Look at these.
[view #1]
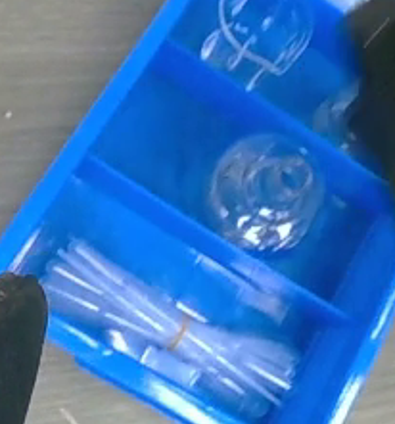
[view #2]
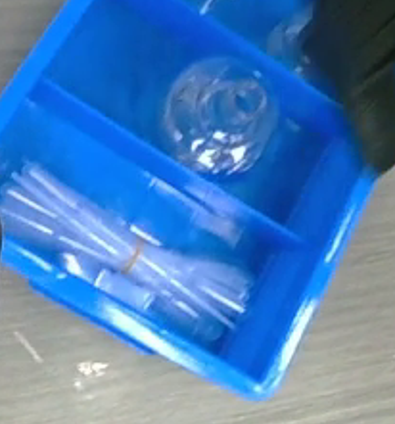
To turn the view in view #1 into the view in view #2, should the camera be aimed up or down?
Down
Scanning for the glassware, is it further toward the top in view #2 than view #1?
Yes
